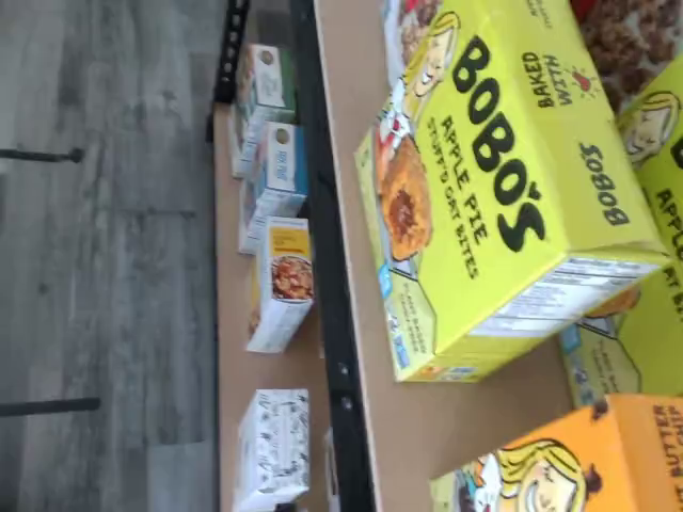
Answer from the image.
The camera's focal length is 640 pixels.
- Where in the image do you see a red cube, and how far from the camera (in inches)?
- I can't spot any red cube.
- The surface at [188, 140] — depth? Answer in inches. Reply in plain English.
- From where the picture was taken, the surface at [188, 140] is about 50.4 in away.
- What's the z-distance of the surface at [77, 398] from the camera? Answer in inches. Reply in plain English.
- From the lens, the surface at [77, 398] is about 38.9 in away.
- Can you see the apple pie box? Yes or no?
- yes
